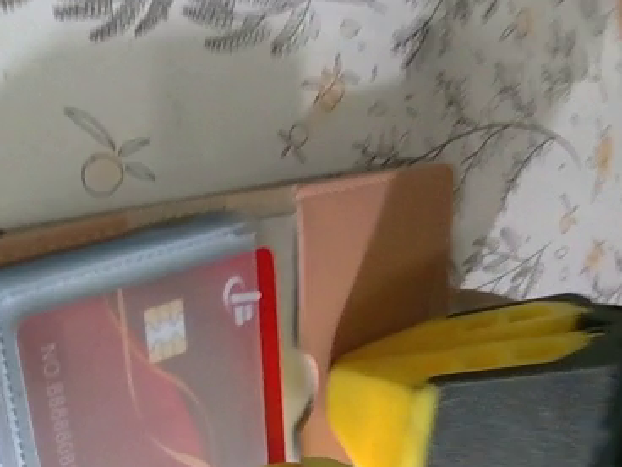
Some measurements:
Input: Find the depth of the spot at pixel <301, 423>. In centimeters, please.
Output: 16.5 cm
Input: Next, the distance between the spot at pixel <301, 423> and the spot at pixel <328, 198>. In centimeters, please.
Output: 5.7 cm
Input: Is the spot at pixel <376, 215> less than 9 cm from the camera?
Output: no
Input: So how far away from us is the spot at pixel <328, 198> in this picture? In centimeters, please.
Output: 16.0 cm
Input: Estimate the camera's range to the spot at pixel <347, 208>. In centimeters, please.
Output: 16.5 cm
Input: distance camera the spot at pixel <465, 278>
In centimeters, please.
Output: 22.7 cm
